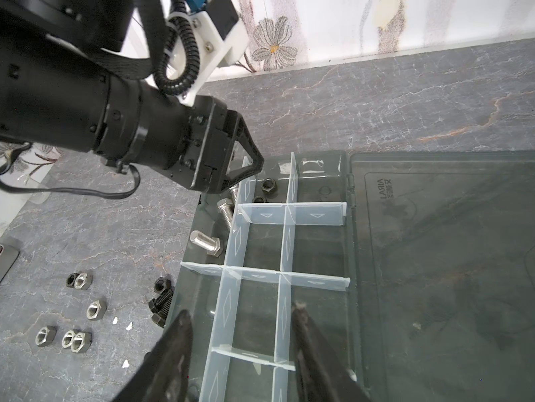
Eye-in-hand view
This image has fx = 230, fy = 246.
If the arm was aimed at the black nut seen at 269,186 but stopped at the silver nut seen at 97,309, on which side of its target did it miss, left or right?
Left
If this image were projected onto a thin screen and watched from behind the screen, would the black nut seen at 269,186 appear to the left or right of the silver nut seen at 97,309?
Left
